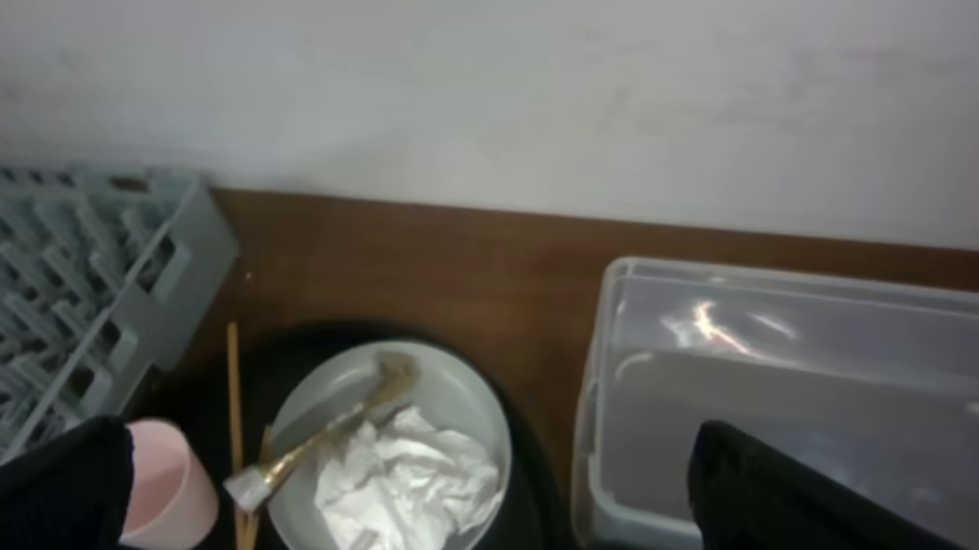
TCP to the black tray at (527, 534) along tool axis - 8.3 in
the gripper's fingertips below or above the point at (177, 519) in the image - above
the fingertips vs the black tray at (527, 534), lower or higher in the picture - higher
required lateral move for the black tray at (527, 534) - right
